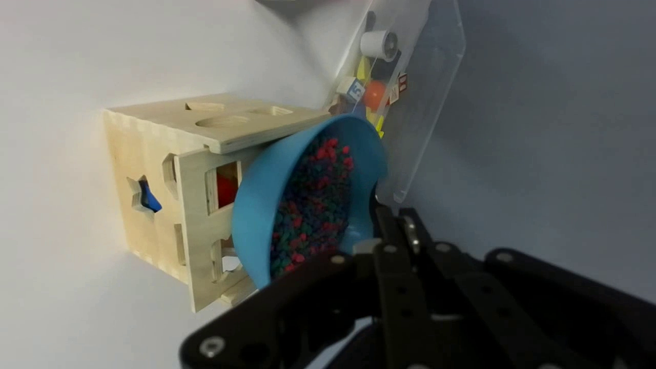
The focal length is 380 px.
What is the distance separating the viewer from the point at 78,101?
295 millimetres

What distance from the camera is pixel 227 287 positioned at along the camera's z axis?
1.005ft

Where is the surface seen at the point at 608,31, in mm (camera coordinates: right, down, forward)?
(503, -284, 684)

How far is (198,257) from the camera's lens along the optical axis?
273 millimetres

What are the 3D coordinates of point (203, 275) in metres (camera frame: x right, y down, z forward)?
(-0.095, 0.066, 0.282)

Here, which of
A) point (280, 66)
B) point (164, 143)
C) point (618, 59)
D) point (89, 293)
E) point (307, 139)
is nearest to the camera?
point (307, 139)

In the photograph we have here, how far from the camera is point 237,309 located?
9.7cm

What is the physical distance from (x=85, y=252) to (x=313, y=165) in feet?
0.714

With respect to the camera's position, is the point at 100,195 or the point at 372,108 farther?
the point at 372,108

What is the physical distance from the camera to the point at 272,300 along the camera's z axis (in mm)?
100

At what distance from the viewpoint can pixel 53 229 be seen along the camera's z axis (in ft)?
0.991

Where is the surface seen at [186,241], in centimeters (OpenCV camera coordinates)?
(-10.0, 3.8, 26.1)

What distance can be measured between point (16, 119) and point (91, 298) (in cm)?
16.9

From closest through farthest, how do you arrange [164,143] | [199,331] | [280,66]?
[199,331] < [164,143] < [280,66]

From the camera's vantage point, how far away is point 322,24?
0.535m

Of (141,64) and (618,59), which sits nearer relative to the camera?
(141,64)

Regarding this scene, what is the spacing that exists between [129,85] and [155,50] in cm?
4.0

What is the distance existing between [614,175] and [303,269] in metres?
0.792

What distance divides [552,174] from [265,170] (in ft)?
2.264

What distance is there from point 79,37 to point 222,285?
0.718 feet

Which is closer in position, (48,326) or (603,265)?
(48,326)

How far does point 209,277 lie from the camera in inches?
11.37

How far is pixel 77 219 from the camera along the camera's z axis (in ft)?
1.037
